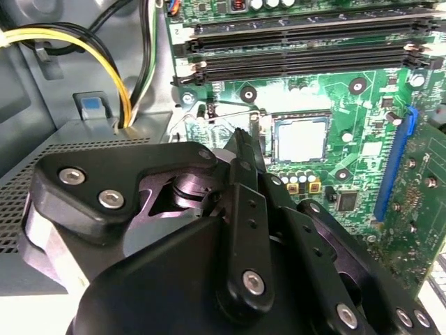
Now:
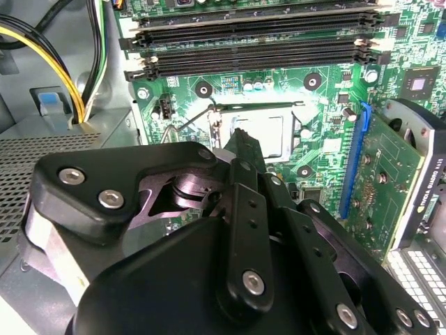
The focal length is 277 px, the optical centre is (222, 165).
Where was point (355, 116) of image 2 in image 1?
[399, 120]
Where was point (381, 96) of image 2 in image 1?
[425, 100]
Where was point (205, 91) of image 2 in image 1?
[250, 95]
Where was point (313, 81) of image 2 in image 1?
[359, 85]
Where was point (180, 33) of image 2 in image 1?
[231, 38]
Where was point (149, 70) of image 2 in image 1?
[199, 75]
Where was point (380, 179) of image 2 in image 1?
[429, 183]
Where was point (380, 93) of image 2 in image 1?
[424, 97]
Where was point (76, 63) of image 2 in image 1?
[121, 68]
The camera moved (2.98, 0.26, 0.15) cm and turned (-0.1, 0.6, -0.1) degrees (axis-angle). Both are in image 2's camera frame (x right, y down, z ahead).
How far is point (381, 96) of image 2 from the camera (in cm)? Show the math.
Same point in image 1: (425, 100)
Lens distortion: small
With the camera's turn undone = (425, 100) rotated by (0.1, -0.6, 0.1) degrees = (421, 100)
Disparity in x = 421 - 381 = 40 px
Pixels from centre = 421 - 222 = 199 px
Depth = (focal length × move right - pixels from centre × move ahead) / disparity = (277 × 2.98 - 199 × 0.15) / 40 = (825.46 - 29.85) / 40 = 795.61 / 40 = 19.9 cm
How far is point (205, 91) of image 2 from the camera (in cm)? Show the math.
Same point in image 1: (250, 95)
Lens distortion: small
With the camera's turn undone = (250, 95) rotated by (0.1, -0.6, 0.1) degrees = (247, 95)
Disparity in x = 247 - 205 = 42 px
Pixels from centre = 247 - 222 = 25 px
Depth = (focal length × move right - pixels from centre × move ahead) / disparity = (277 × 2.98 - 25 × 0.15) / 42 = (825.46 - 3.75) / 42 = 821.71 / 42 = 19.6 cm
